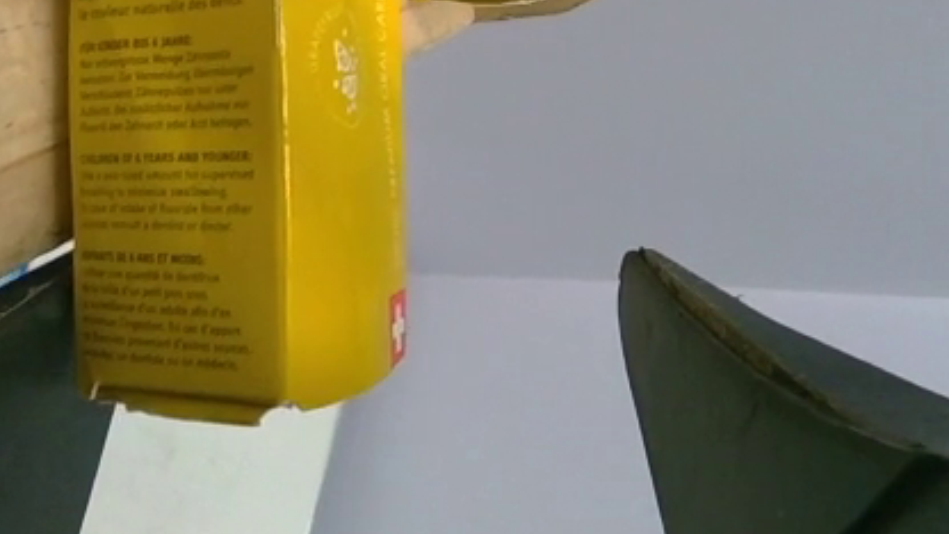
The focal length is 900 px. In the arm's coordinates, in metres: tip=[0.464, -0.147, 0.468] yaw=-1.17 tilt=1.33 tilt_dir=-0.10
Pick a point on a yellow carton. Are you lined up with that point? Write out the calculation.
Yellow carton: at (236, 26)
Going straight down, the gripper lands at: (265, 266)
Error right in the picture ≈ -0.049 m
Error up in the picture ≈ 0.027 m
Picture right, in the arm's axes = (cos(yaw), sin(yaw)) = (cos(-1.17), sin(-1.17)) = (0.390, -0.921)
Picture up, in the arm's axes = (-sin(yaw), cos(yaw)) = (0.921, 0.390)
Move = error right × picture right + error up × picture up = -0.049 × (0.390, -0.921) + 0.027 × (0.921, 0.390) = (0.006, 0.056) m
Goal = tip + move = (0.464, -0.147) + (0.006, 0.056) = (0.470, -0.091) m
Distance to move = √(0.006² + 0.056²) = 0.056 m
Lined up (within 0.02 m)? 0.056 ≥ 0.02, so no
